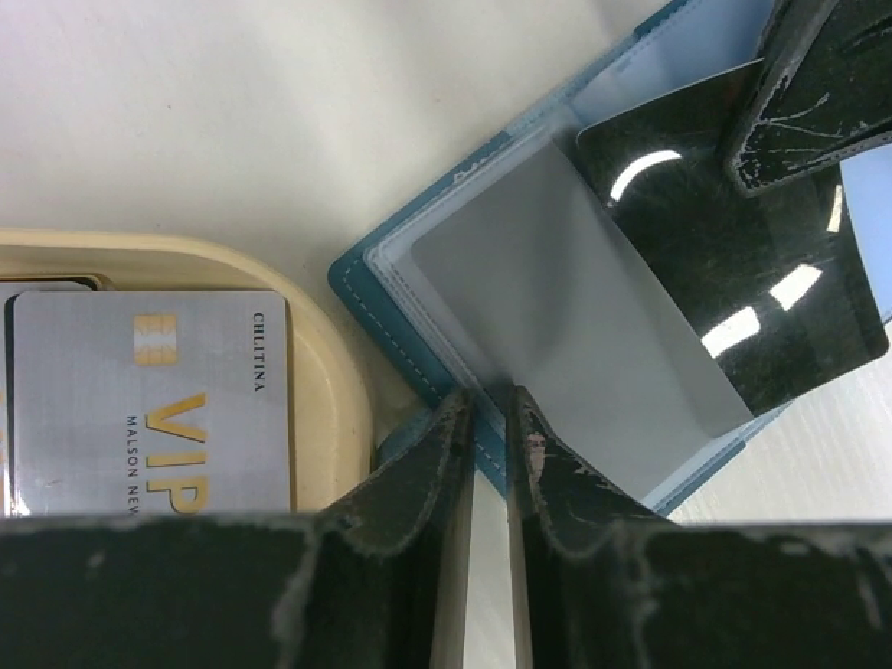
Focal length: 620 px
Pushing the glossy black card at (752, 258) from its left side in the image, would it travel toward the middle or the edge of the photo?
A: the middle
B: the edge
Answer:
B
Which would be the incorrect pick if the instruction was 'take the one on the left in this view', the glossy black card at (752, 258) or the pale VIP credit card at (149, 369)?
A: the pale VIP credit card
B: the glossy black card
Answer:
B
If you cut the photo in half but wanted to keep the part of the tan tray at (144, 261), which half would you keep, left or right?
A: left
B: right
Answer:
A
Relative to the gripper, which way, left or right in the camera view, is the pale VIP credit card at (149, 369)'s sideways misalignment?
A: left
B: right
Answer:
A
